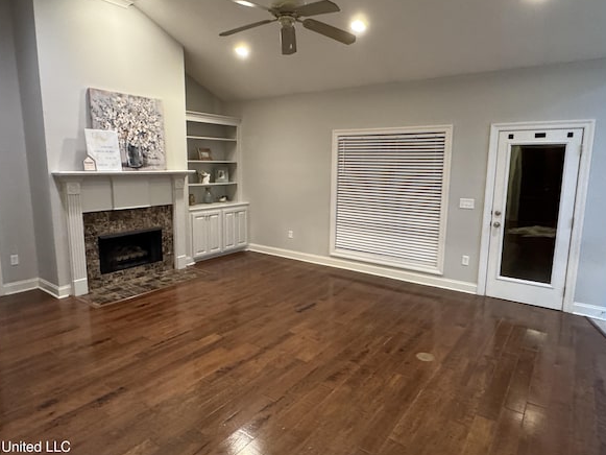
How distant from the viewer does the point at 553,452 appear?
7.28ft

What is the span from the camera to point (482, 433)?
2358 mm

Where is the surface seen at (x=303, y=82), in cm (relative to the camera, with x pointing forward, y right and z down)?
(566, 0, -224)

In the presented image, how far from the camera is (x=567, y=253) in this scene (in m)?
4.19

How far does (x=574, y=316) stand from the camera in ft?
13.6

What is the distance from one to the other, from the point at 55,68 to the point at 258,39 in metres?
2.42

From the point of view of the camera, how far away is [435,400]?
2.68 metres

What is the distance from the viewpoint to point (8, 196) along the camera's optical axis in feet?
14.6

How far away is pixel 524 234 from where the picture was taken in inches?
175

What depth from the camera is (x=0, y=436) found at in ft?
7.37

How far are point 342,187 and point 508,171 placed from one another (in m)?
2.31

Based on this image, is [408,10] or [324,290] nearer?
[408,10]

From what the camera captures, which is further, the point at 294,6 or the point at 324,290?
the point at 324,290

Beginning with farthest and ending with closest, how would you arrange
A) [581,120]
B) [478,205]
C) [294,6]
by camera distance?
[478,205], [581,120], [294,6]

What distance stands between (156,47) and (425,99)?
148 inches

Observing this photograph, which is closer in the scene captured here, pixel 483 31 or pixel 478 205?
pixel 483 31

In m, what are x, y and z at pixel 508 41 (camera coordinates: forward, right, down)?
(3.84, 2.16, -1.96)

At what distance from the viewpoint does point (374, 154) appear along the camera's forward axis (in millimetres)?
5430

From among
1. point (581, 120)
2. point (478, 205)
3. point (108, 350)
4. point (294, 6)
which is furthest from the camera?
point (478, 205)

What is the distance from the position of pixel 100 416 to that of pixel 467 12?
4.62 meters

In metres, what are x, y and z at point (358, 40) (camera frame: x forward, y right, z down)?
(4.39, 0.67, -2.26)

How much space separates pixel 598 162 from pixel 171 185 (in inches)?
209

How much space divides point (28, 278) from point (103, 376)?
2722 mm
